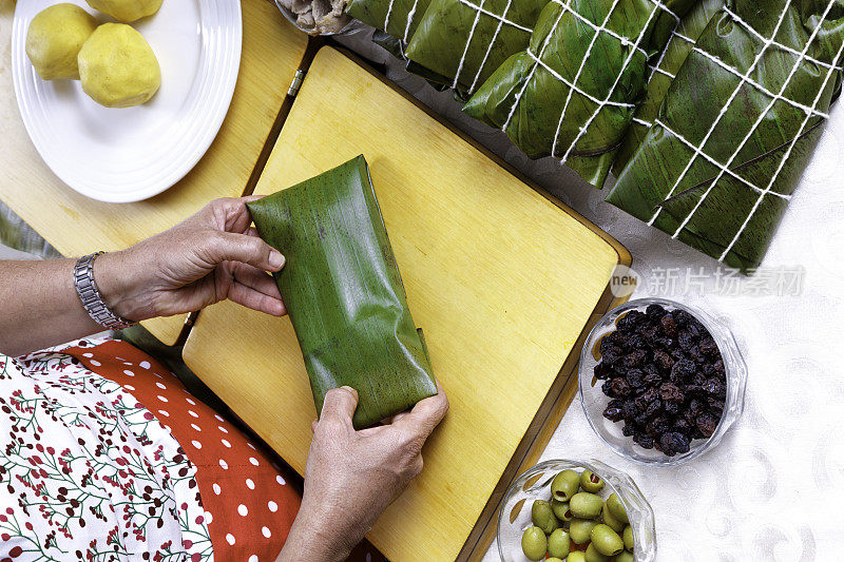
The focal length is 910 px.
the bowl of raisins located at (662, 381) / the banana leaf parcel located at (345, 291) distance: 25 centimetres.
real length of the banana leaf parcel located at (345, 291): 19 centimetres.
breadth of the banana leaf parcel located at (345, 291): 9 centimetres.
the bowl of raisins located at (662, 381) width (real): 12 centimetres.
